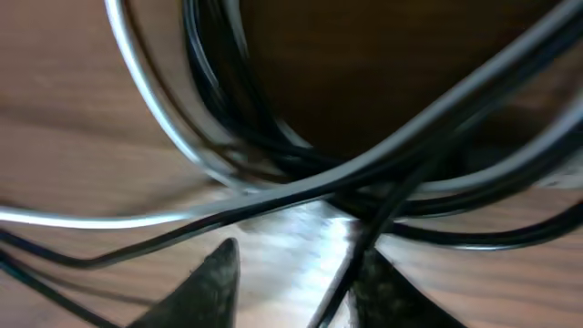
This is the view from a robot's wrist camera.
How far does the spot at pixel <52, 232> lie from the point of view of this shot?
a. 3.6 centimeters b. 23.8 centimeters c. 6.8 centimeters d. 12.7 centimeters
d.
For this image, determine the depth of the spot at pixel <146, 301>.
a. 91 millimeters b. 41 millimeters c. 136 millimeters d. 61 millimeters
c.
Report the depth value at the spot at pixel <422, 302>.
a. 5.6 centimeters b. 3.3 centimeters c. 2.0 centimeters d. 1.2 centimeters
a.
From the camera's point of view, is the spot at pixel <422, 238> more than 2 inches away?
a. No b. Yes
b.
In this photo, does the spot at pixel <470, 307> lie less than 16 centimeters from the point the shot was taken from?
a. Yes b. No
a.
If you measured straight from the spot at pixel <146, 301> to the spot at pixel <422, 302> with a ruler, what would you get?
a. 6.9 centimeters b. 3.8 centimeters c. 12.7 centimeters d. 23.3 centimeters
c.
